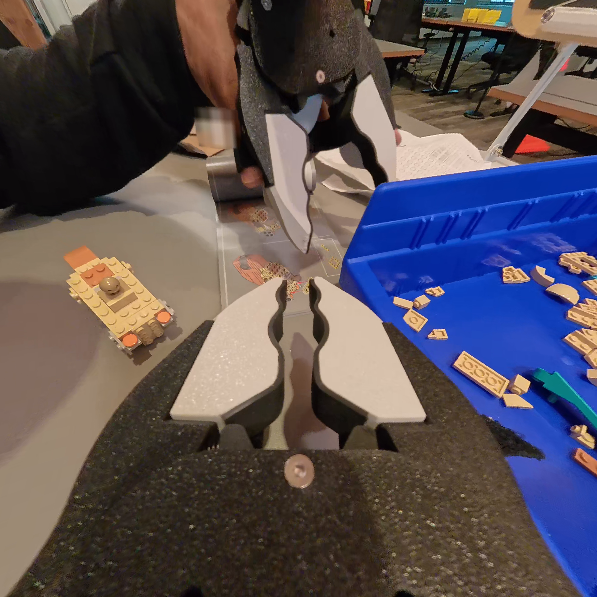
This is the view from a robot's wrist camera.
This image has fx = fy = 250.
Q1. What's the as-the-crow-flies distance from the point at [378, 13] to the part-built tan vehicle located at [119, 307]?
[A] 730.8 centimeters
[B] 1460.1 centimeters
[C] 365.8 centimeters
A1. C

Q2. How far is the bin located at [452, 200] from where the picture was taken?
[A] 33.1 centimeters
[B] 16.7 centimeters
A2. B

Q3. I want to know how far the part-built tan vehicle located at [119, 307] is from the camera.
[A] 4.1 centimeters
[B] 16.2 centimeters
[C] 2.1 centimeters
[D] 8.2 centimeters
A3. B

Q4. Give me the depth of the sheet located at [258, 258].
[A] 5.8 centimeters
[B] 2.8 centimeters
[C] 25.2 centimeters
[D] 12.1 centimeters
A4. C

